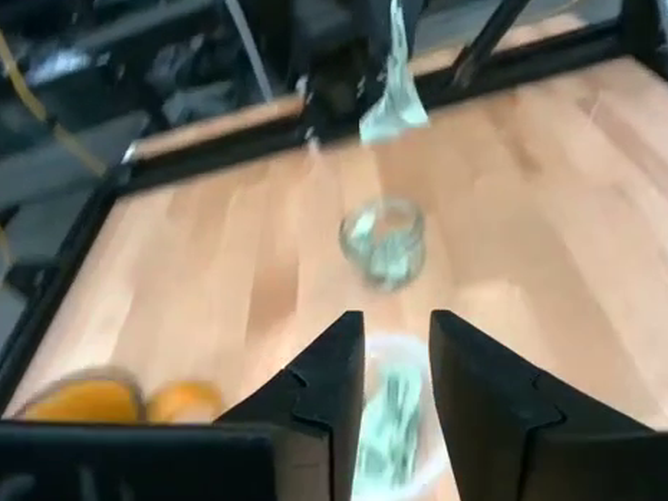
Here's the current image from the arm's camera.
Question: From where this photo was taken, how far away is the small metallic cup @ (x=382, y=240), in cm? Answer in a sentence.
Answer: The distance from the camera to the small metallic cup @ (x=382, y=240) is 38.9 centimetres.

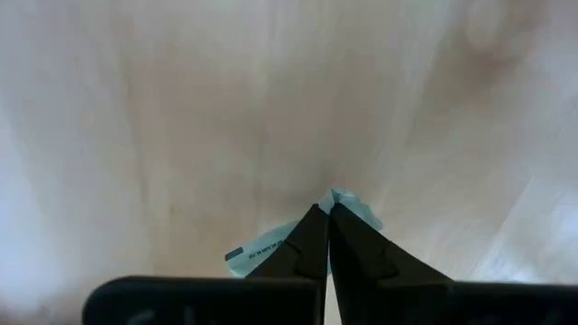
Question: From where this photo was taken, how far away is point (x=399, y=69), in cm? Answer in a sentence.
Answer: The distance from the camera to point (x=399, y=69) is 8.8 centimetres.

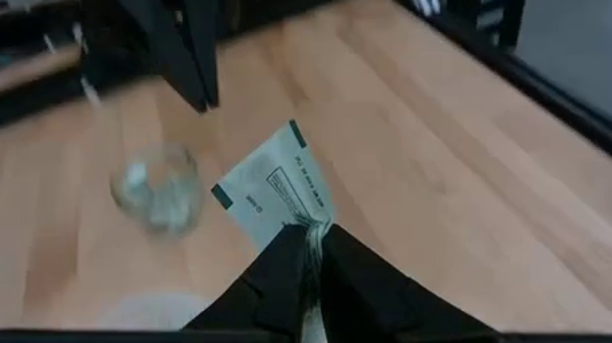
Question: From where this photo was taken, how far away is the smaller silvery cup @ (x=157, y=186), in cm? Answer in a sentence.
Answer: The distance from the camera to the smaller silvery cup @ (x=157, y=186) is 34.7 centimetres.

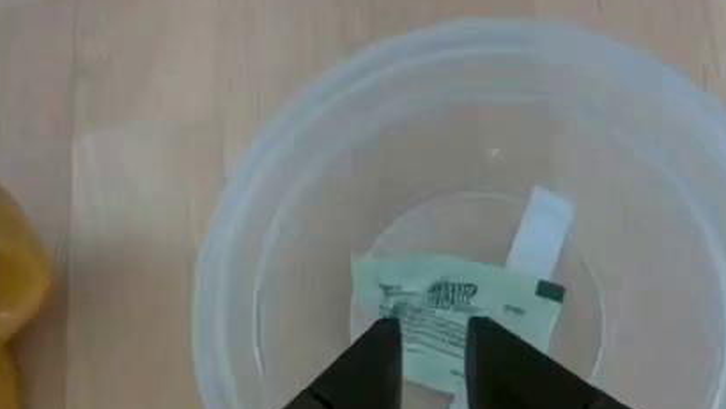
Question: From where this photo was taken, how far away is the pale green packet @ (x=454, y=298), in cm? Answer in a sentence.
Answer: The distance from the camera to the pale green packet @ (x=454, y=298) is 14.6 centimetres.

